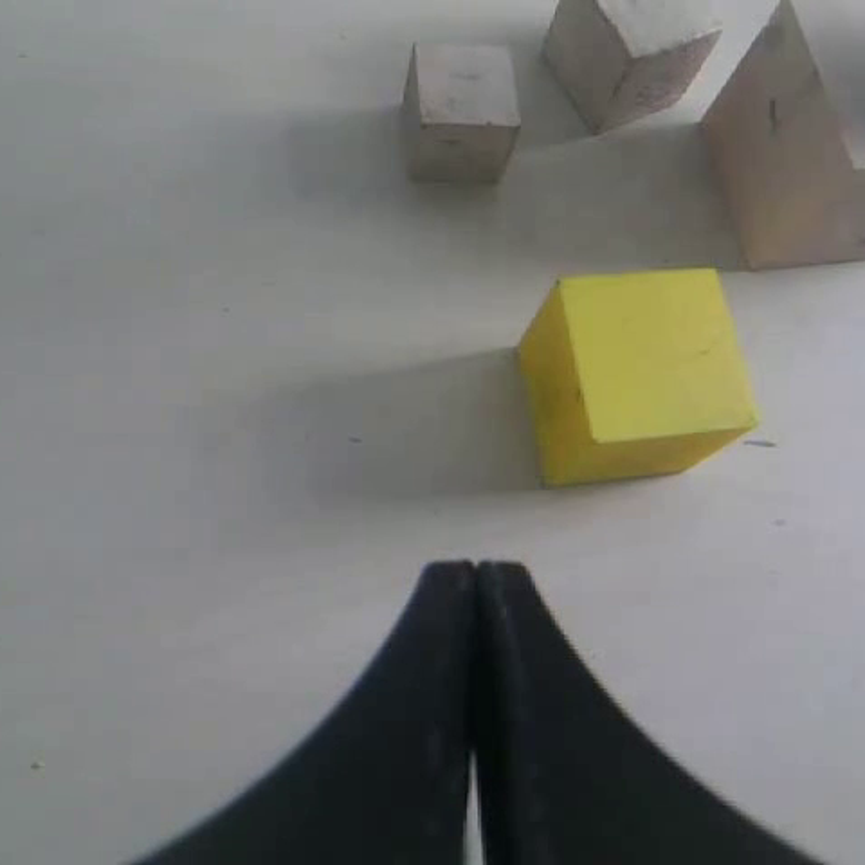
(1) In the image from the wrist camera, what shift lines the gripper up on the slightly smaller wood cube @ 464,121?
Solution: 6 mm left, 49 mm up
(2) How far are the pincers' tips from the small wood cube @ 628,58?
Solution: 299 mm
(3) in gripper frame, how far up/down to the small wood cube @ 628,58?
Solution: 72 mm up
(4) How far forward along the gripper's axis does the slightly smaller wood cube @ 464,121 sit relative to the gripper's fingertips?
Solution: 257 mm
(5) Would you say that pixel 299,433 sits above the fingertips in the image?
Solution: yes
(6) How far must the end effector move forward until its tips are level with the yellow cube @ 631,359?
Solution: 178 mm
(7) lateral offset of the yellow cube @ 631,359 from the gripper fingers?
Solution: 50 mm right
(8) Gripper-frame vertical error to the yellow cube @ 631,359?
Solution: 21 mm down
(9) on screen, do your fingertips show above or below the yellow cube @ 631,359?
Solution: below
